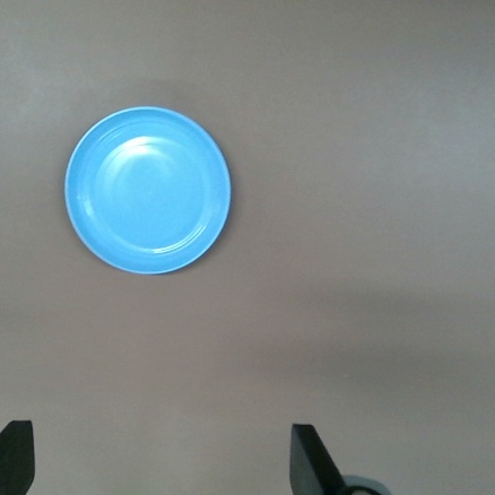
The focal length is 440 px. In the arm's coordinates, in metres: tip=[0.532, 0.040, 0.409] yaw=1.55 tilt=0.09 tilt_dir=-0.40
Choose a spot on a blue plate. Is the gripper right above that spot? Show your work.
Blue plate: at (148, 177)
Spot straight below the gripper: (193, 256)
Error right in the image ≈ -0.056 m
Error up in the image ≈ 0.098 m
Image right, in the arm's axes = (cos(yaw), sin(yaw)) = (cos(1.55), sin(1.55)) = (0.021, 1.000)
Image up, in the arm's axes = (-sin(yaw), cos(yaw)) = (-1.000, 0.021)
Move = error right × image right + error up × image up = -0.056 × (0.021, 1.000) + 0.098 × (-1.000, 0.021) = (-0.099, -0.054) m
New position = tip + move = (0.532, 0.040) + (-0.099, -0.054) = (0.433, -0.014) m
Length of the move = √((-0.099)² + (-0.054)²) = 0.113 m
Lined up (within 0.02 m)? 0.113 ≥ 0.02, so no
